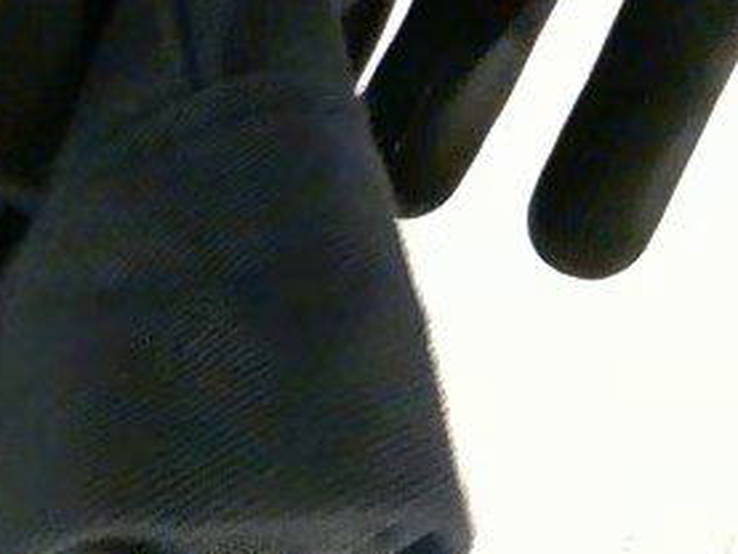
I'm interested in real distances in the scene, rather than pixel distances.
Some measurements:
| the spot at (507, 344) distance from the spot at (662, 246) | 12.1 centimetres |
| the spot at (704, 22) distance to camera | 12.8 centimetres |
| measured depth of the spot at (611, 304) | 61.2 centimetres |
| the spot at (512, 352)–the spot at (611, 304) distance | 6.8 centimetres |
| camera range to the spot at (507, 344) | 59.1 centimetres |
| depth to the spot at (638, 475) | 56.0 centimetres |
